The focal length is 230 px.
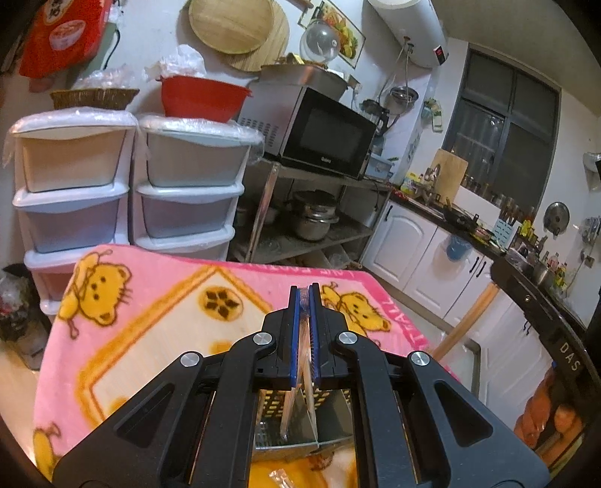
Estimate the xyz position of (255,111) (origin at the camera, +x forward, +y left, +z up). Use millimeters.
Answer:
(779, 172, 491)

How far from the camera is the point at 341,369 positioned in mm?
67

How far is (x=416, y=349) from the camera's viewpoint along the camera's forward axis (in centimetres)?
46.1

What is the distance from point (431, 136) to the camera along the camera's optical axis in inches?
70.03

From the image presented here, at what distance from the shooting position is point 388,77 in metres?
1.467

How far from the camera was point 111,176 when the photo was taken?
415 millimetres

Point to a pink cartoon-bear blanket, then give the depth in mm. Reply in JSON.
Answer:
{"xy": [150, 308], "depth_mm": 340}

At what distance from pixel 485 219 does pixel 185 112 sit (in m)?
2.227

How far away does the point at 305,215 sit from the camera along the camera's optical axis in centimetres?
107.8

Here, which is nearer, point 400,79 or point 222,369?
point 222,369

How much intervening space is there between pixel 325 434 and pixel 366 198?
1.696 metres

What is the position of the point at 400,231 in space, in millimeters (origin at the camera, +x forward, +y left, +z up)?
(1602, -745, 60)

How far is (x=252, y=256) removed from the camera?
2.722 ft

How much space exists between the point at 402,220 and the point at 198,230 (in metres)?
1.405

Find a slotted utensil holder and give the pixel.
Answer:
[301, 436]

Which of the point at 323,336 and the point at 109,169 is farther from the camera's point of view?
the point at 109,169

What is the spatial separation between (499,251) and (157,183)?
199.1cm

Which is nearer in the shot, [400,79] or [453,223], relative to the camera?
[453,223]

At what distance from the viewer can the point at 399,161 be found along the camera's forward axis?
177.6 cm
